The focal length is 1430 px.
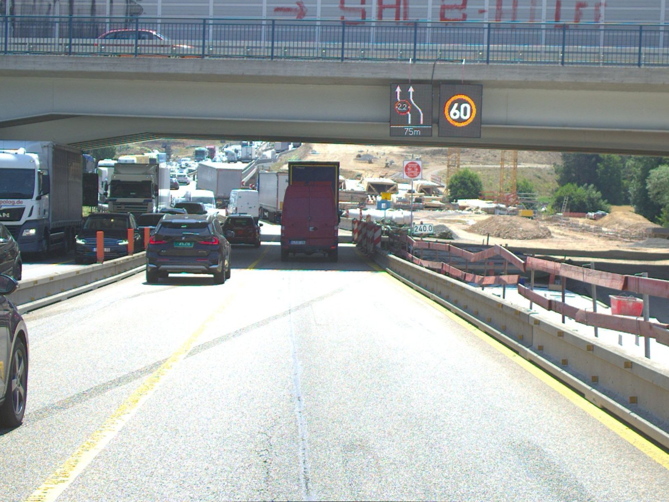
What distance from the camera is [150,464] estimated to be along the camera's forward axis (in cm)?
905

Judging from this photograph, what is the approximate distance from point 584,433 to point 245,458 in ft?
8.78

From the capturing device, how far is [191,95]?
4843 cm

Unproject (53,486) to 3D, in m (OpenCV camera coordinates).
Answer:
(-1.62, 1.35, 8.24)

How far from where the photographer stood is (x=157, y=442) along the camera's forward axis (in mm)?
9826

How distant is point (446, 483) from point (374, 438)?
172 centimetres

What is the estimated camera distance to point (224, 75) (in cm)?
4693

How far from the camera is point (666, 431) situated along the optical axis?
9810mm

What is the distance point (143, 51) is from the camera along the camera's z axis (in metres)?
50.3

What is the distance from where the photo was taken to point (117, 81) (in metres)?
49.0

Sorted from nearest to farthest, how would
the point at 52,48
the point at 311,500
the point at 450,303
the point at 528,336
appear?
the point at 311,500, the point at 528,336, the point at 450,303, the point at 52,48

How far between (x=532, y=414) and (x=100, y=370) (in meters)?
4.88

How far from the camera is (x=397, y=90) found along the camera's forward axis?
154 ft

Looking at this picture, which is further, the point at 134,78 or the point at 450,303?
the point at 134,78

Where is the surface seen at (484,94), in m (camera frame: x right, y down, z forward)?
(4.68, -4.83, 44.64)

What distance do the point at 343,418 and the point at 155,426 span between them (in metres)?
1.46

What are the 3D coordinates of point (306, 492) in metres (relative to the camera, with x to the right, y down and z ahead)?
(-0.16, 1.35, 8.09)

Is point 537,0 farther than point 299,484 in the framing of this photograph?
Yes

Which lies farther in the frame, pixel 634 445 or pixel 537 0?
pixel 537 0

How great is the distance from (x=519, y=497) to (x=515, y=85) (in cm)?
3831

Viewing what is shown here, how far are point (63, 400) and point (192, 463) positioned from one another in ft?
10.7

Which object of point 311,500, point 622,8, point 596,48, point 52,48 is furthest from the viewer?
point 622,8

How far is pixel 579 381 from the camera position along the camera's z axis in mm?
13189
